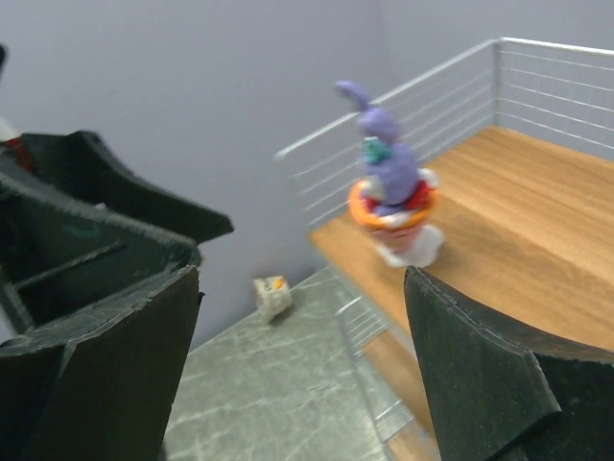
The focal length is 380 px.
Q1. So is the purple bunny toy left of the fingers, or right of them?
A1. Right

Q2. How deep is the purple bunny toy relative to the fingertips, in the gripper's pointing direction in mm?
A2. 58mm

